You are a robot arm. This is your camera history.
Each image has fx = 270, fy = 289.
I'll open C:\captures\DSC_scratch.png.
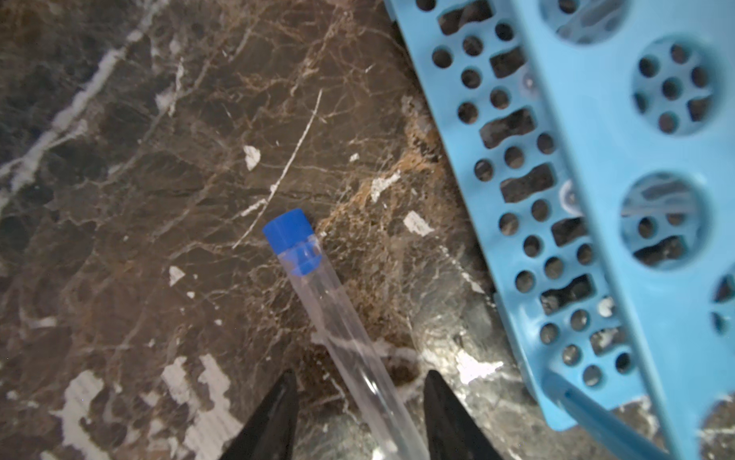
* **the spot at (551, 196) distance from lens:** 9.7 cm
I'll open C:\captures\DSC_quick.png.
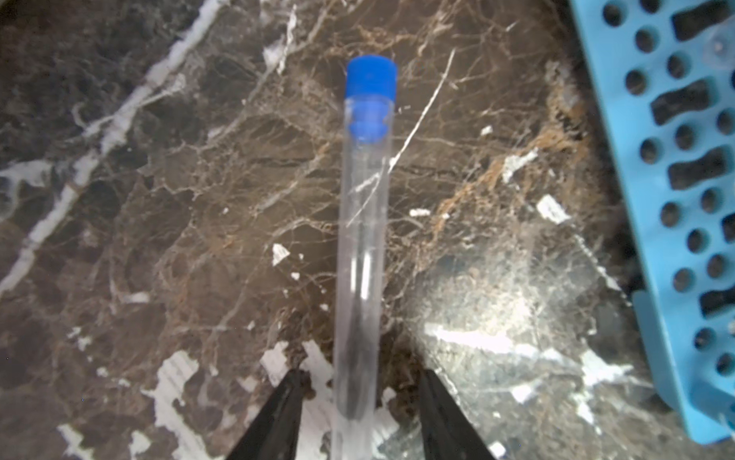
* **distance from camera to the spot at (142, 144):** 9.1 cm
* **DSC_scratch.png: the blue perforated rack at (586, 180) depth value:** 4.8 cm
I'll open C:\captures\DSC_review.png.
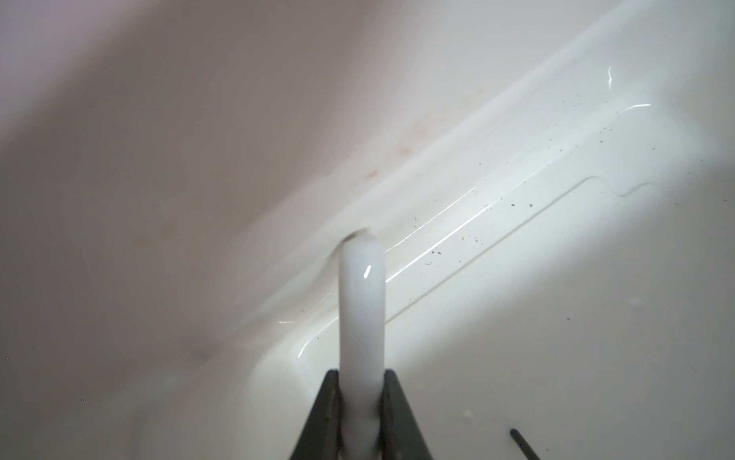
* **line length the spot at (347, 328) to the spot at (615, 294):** 16.5 cm
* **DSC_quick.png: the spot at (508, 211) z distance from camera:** 9.4 cm
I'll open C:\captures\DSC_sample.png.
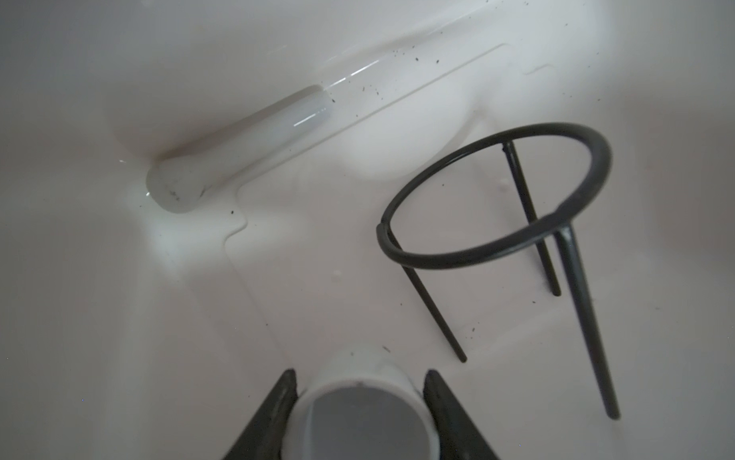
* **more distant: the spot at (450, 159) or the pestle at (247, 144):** The spot at (450, 159)
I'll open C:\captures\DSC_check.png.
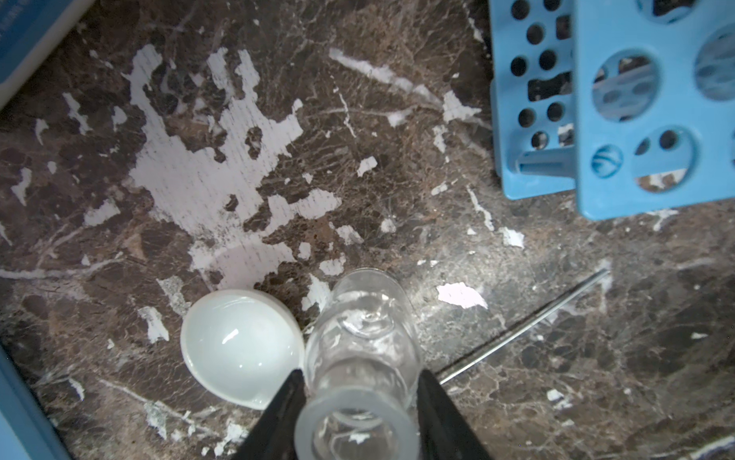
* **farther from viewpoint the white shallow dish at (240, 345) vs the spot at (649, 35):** The white shallow dish at (240, 345)
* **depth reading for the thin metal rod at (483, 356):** 14.9 cm
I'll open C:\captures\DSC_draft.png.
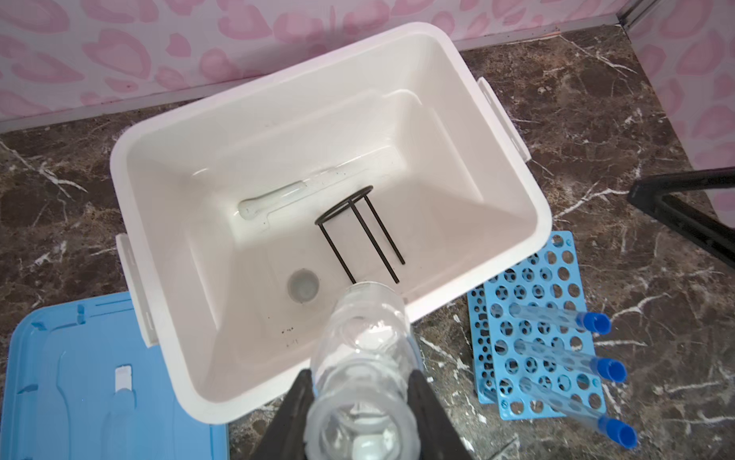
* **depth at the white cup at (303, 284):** 32.9 cm
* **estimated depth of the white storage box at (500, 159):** 25.7 cm
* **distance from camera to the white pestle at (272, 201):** 38.7 cm
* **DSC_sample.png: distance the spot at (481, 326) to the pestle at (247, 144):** 17.7 cm
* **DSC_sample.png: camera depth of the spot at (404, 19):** 13.9 cm
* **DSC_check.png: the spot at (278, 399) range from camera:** 7.7 cm
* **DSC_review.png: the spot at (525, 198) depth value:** 16.4 cm
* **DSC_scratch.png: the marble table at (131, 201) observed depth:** 10.1 cm
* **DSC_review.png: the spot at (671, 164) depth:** 15.5 cm
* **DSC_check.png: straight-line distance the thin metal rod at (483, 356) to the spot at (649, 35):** 13.6 cm
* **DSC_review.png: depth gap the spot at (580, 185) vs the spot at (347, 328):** 8.7 cm
